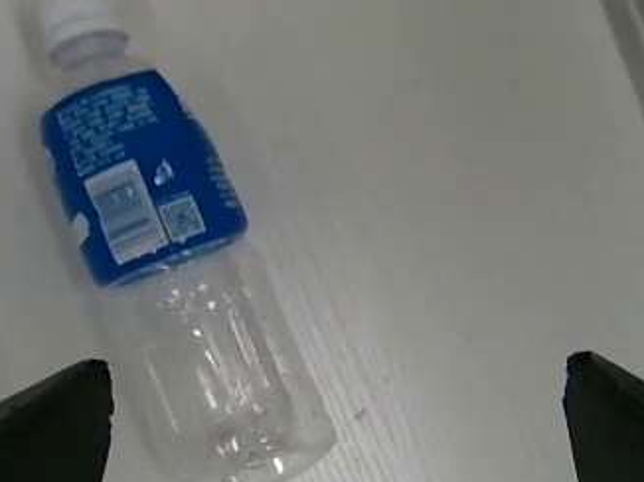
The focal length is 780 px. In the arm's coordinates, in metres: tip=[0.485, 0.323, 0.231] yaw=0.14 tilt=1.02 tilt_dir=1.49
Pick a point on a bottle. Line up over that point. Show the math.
Bottle: at (210, 368)
Where the gripper would land: (199, 369)
Gap right in the picture ≈ 0.004 m
Gap up in the picture ≈ 0.000 m
Picture right, in the arm's axes = (cos(yaw), sin(yaw)) = (cos(0.14), sin(0.14)) = (0.990, 0.140)
Picture up, in the arm's axes = (-sin(yaw), cos(yaw)) = (-0.140, 0.990)
Move = gap right × picture right + gap up × picture up = 0.004 × (0.990, 0.140) + 0.000 × (-0.140, 0.990) = (0.004, 0.001) m
Goal = tip + move = (0.485, 0.323) + (0.004, 0.001) = (0.489, 0.324) m
Distance to move = √(0.004² + 0.001²) = 0.004 m
Lined up already (within 0.02 m)? 0.004 < 0.02, so yes
